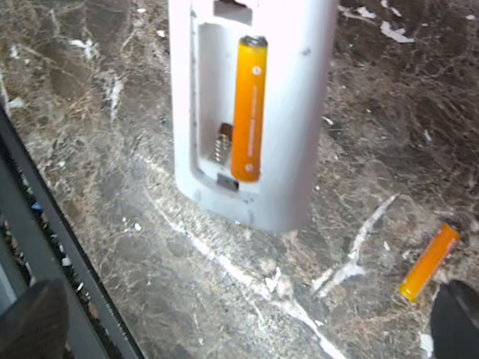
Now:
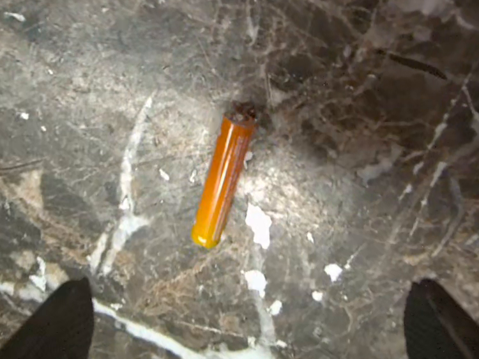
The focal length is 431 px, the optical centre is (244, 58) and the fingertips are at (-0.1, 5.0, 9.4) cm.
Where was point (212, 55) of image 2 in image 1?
[441, 186]
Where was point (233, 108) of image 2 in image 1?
[446, 222]
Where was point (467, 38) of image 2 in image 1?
out of view
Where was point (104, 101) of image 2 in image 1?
[363, 187]
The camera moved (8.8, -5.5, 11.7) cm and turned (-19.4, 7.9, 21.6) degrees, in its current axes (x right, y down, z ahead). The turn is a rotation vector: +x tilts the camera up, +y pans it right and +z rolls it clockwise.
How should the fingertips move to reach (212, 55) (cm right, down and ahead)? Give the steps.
Same point in image 1: (441, 186)
Lens distortion: small
Corrected for the turn = (441, 186) rotated by (19.4, -7.9, -21.6) degrees = (376, -28)
Parallax in x = 376 − 212 = 164 px
Pixels from centre = 376 − 244 = 132 px
Depth = (focal length × move right − pixels from centre × move ahead) / parallax = (431 × 8.8 − 132 × 11.7) / 164 = (3792.8 − 1544.4) / 164 = 2248.4 / 164 = 13.7 cm
Right of the camera = (x − centre x) × depth / focal length = (212 − 244) × 13.7 / 431 = -1.0 cm
Down from the camera = (y − centre y) × depth / focal length = (55 − 58) × 13.7 / 431 = -0.1 cm
Offset = (right, down, depth) − fingertips = (-1.0, -0.1, 13.7) − (-0.1, 5.0, 9.4) = (-0.9, -5.1, 4.3) cm
Between the fingers? no
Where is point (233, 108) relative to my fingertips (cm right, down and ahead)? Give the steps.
Same point in image 1: (446, 222)
Lens distortion: small
Corrected for the turn = (446, 222) rotated by (19.4, -7.9, -21.6) degrees = (387, 1)
Parallax in x = 387 − 233 = 154 px
Pixels from centre = 387 − 244 = 143 px
Depth = (focal length × move right − pixels from centre × move ahead) / parallax = (431 × 8.8 − 143 × 11.7) / 154 = (3792.8 − 1673.1) / 154 = 2119.7 / 154 = 13.8 cm
Right of the camera = (x − centre x) × depth / focal length = (233 − 244) × 13.8 / 431 = -0.4 cm
Down from the camera = (y − centre y) × depth / focal length = (108 − 58) × 13.8 / 431 = 1.6 cm
Offset = (right, down, depth) − fingertips = (-0.4, 1.6, 13.8) − (-0.1, 5.0, 9.4) = (-0.3, -3.4, 4.4) cm
Between the fingers? no
